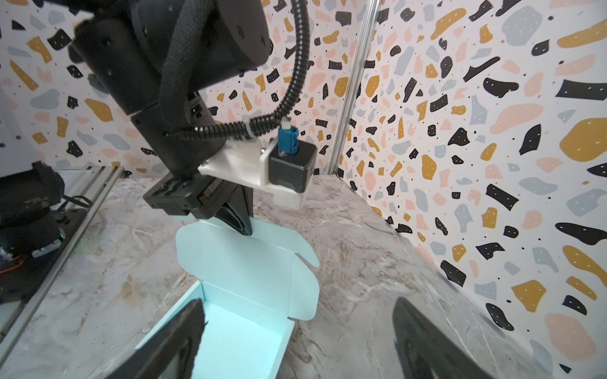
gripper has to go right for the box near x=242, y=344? no
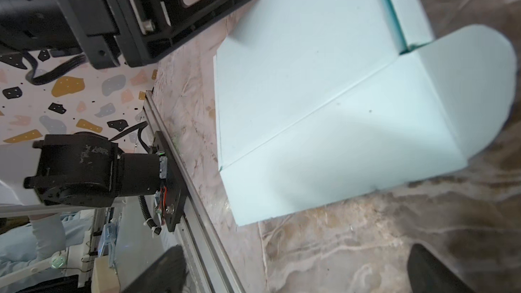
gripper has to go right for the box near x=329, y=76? yes
